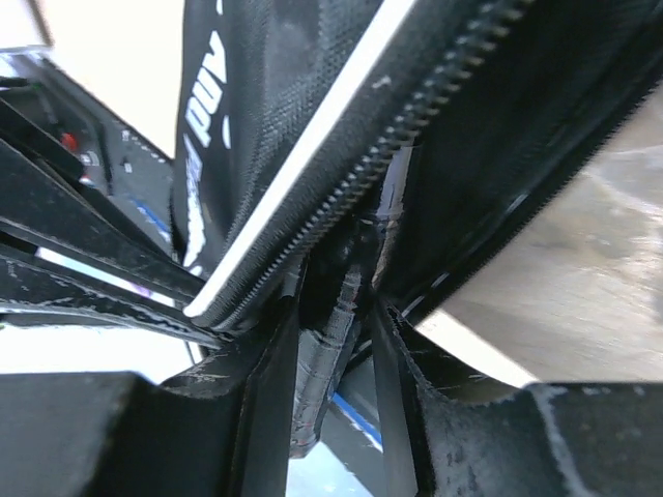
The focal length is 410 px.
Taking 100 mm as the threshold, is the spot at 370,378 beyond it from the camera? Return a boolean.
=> true
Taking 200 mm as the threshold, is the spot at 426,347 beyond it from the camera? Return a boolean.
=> false
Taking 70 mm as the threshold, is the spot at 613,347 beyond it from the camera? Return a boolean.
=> true
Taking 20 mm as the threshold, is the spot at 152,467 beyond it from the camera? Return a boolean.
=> true
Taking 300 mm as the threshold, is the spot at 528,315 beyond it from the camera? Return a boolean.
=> false
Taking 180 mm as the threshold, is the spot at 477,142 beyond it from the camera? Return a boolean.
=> false
